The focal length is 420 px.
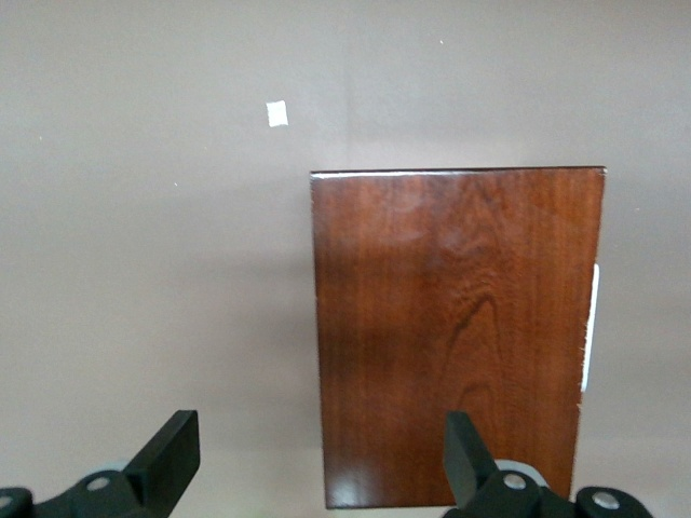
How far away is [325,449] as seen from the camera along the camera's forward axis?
41.4 cm

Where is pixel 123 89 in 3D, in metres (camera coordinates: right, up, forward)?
(-0.293, 0.227, 0.539)

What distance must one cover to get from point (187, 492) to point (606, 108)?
2.746 ft

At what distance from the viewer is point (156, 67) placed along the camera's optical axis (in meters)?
0.534

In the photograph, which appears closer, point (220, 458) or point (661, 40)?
point (661, 40)

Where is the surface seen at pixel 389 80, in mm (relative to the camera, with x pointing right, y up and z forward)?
(52, 237, 539)

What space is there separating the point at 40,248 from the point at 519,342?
0.630 m

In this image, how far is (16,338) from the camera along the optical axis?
0.609 m

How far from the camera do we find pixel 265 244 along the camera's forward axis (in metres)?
0.583

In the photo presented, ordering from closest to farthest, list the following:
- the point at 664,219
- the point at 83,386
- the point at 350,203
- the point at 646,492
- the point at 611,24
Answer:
the point at 350,203 → the point at 611,24 → the point at 664,219 → the point at 83,386 → the point at 646,492

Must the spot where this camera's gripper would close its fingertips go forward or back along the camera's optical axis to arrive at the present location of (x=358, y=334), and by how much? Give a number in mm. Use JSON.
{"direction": "forward", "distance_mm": 224}

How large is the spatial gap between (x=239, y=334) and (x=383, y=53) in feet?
1.417

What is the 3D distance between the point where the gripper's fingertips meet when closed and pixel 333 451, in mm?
280

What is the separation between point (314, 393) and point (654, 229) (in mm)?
542

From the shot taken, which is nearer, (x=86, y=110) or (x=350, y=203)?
(x=350, y=203)

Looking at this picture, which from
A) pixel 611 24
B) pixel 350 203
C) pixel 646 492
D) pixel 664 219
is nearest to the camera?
pixel 350 203

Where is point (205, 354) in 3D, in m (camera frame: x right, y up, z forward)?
(-0.211, -0.134, 0.616)

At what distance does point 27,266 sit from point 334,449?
50.6 cm

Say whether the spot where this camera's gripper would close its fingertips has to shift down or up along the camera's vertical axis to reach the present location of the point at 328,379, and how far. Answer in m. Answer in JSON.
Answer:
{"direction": "down", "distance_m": 0.048}

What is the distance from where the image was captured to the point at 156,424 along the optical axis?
63.9 centimetres

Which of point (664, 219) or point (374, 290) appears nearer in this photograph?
point (374, 290)

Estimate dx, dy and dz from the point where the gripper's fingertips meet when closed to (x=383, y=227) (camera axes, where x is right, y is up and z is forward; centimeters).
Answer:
(4.1, 9.4, 20.3)

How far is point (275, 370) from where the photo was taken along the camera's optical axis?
0.623 meters

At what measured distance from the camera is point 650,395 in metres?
0.636

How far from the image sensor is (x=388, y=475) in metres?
0.421

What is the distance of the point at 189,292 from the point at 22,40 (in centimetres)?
38.0

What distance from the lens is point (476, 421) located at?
16.13 inches
